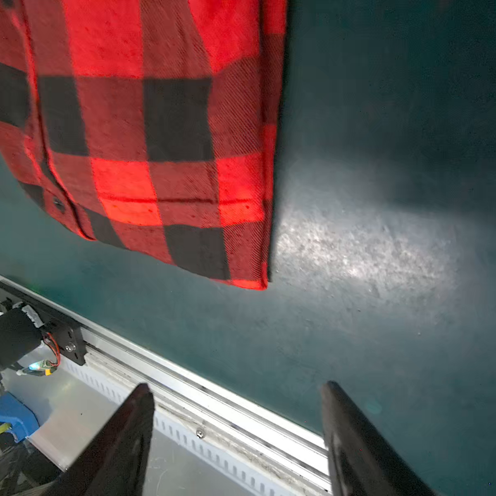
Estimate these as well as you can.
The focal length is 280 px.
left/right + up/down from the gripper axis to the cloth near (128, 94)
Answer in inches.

Left 2.0in, then up 3.4in.

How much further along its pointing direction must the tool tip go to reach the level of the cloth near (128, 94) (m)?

About 0.102m.

